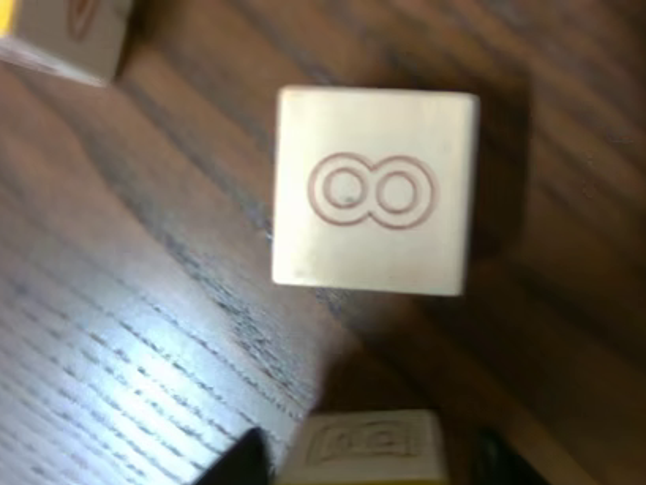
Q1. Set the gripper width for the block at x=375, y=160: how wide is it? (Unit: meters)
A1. 0.030 meters

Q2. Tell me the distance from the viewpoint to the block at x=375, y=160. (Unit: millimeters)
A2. 77 millimeters

